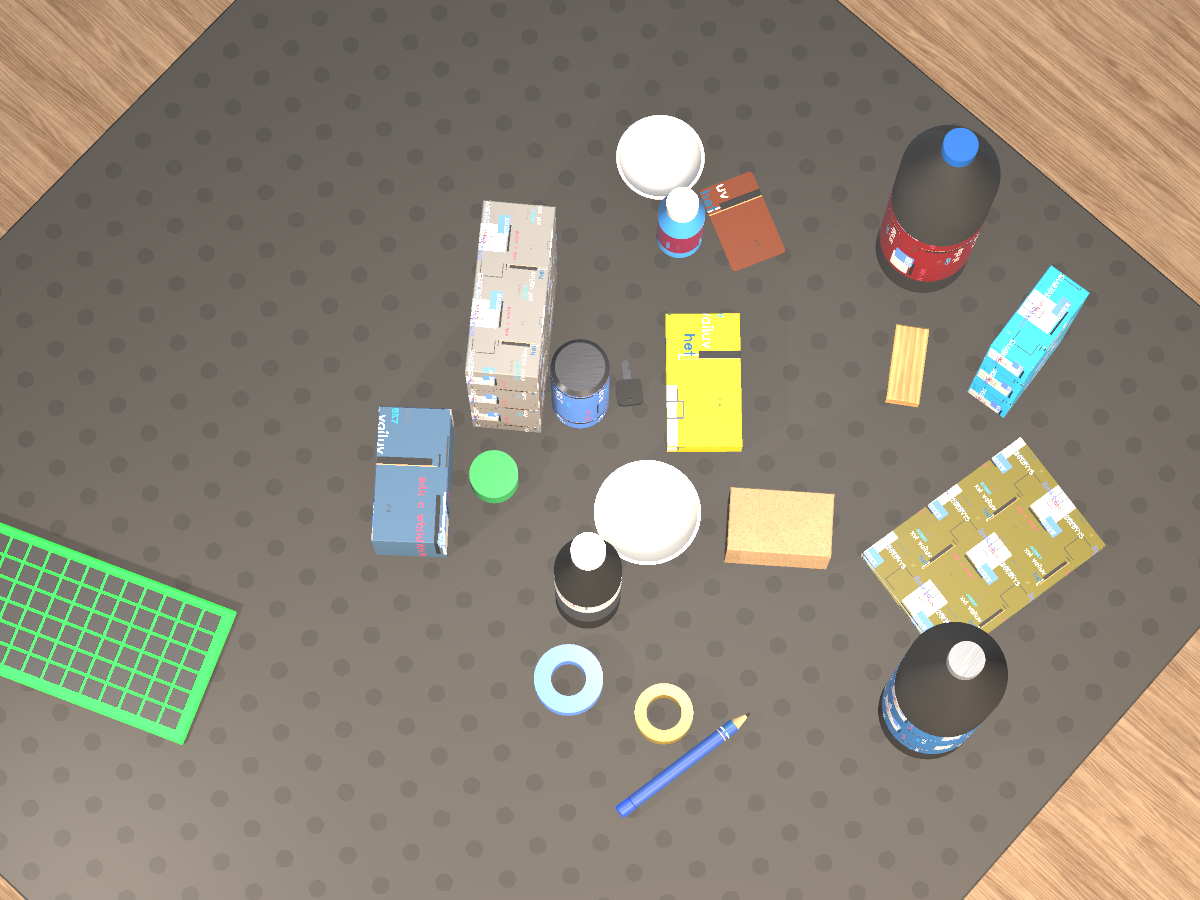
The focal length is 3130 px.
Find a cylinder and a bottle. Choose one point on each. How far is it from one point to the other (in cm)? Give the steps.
Cylinder: at (494, 476), depth ≈ 287.7 cm
Bottle: at (680, 223), depth ≈ 286.3 cm
Gap in the image plane ≈ 28.8 cm
Depth gap = 287.7 - 286.3 = 1.4 cm
Straight-line distance = sqrt(gap in the image plane^2 + depth gap^2) = sqrt(28.8^2 + 1.4^2) = 28.8 cm
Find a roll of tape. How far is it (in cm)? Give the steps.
Position in the image: (578, 660)
Edge pixels: (568, 644), (568, 715)
Size in the image = 715 - 644 = 71 px
Physical size ≈ 6.5 cm
Depth = focal length * physical size / size in the image = 3130 * 6.5 / 71 = 286.5 cm
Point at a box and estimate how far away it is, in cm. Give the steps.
Position in the image: (413, 481)
Edge pixels: (409, 555), (416, 408)
Size in the image = sqrt((416 - 409)^2 + (555 - 408)^2) = 147 px
Physical size ≈ 13.4 cm
Depth = focal length * physical size / size in the image = 3130 * 13.4 / 147 = 285.3 cm
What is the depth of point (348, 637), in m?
2.868
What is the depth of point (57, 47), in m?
3.963
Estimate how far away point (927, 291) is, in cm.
293.8
